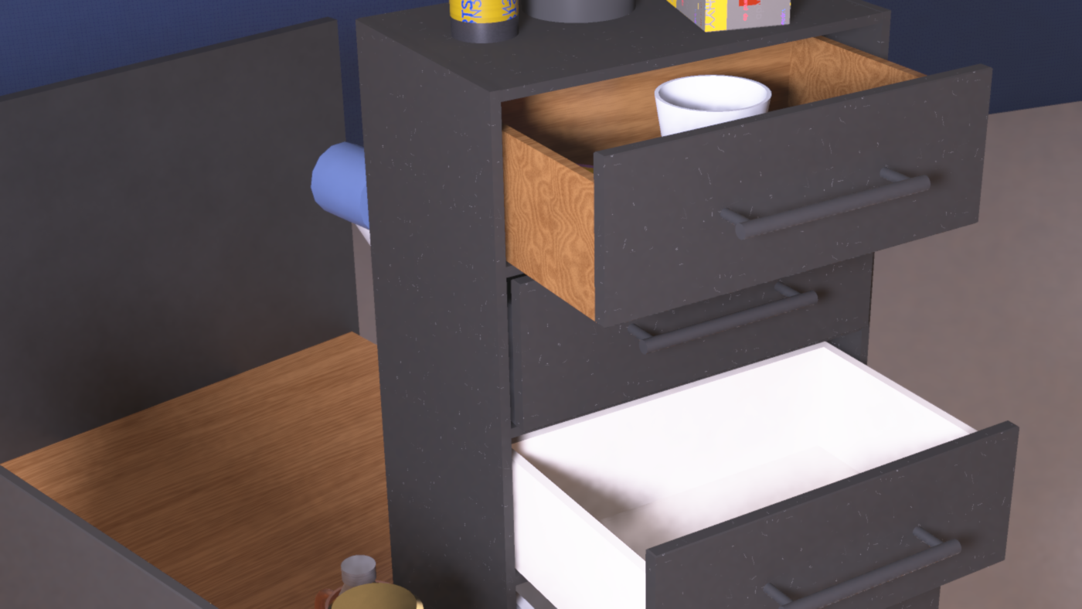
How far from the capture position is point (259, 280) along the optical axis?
7.199ft

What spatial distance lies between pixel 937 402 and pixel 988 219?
1.092 m

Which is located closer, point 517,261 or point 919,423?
point 517,261

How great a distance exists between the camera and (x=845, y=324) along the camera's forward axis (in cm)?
139.6

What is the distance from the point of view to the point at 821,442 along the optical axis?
4.879 ft

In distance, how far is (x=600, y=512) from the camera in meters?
1.389

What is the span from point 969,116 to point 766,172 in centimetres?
17.8

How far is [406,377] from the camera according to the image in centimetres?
140.1

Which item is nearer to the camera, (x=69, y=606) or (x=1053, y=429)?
(x=69, y=606)

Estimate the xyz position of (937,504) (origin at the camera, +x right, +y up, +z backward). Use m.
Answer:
(0.288, -0.145, -1.266)

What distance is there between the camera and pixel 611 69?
47.35 inches

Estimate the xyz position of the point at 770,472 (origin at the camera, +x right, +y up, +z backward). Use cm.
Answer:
(19.1, -14.0, -145.3)

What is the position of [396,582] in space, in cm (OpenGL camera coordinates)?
(-12.6, -24.4, -153.1)

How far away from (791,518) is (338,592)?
58.8 centimetres

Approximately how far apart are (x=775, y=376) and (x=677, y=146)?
0.387 m

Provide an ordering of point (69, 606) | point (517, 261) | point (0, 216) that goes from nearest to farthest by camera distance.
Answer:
point (69, 606) < point (517, 261) < point (0, 216)

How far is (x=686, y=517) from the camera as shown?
4.571ft

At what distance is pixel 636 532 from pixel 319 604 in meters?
0.424

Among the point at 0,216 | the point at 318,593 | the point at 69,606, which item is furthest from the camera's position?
the point at 0,216

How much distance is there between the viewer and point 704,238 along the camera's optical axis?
113.9 centimetres

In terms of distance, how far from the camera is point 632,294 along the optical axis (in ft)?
3.690

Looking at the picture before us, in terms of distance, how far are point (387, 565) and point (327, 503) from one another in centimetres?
14.6

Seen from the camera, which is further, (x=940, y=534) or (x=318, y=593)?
(x=318, y=593)
